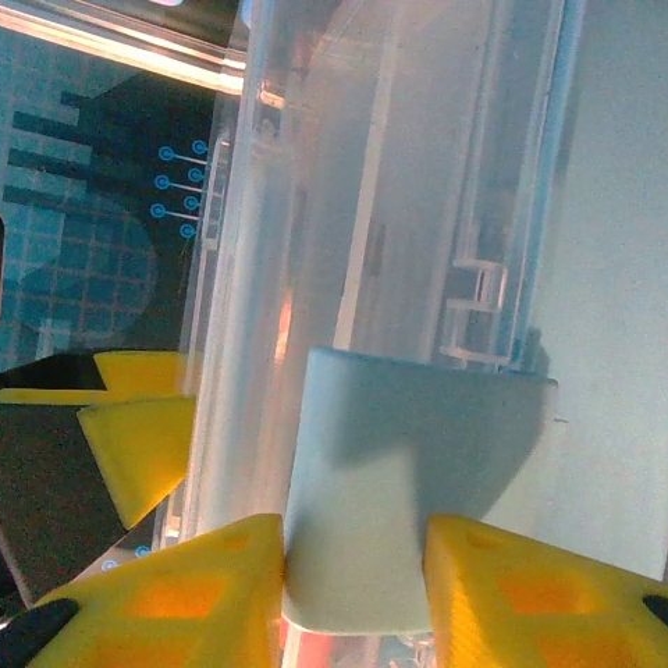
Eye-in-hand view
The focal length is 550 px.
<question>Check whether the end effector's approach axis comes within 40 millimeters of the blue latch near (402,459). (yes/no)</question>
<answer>Yes</answer>
